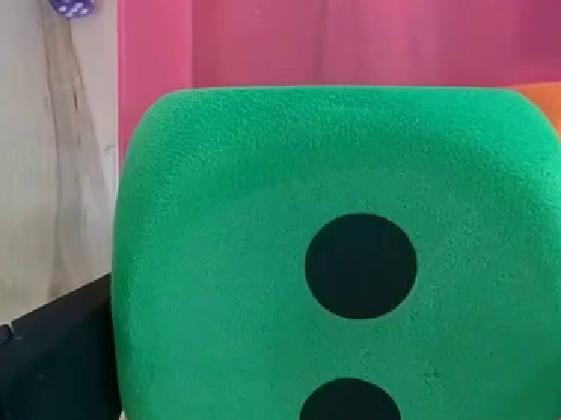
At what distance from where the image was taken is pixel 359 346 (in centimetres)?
7.4

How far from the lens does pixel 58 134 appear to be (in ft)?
0.65

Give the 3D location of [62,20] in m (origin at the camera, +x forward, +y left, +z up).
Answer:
(0.194, 0.085, 0.074)

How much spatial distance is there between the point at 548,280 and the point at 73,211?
0.18m

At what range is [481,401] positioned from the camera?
7.6cm

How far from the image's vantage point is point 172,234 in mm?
71

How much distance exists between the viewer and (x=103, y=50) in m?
0.20

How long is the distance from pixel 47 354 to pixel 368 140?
2.12 inches

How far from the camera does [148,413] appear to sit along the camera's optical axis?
0.256 ft

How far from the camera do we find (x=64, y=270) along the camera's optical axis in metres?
0.20

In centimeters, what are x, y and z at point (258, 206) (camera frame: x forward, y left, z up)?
(7.0, 0.3, 0.0)

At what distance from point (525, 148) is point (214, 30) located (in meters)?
0.16

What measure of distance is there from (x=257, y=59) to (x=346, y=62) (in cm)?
3.6

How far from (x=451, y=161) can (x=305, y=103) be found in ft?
0.07

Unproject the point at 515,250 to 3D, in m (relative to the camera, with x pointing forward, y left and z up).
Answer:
(0.069, -0.034, -0.006)

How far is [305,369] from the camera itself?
75 millimetres

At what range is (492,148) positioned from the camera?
0.07 metres

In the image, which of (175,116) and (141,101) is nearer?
(175,116)

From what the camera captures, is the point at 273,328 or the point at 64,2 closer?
the point at 273,328

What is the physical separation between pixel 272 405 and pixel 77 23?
175 mm

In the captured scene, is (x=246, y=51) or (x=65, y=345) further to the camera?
(x=246, y=51)
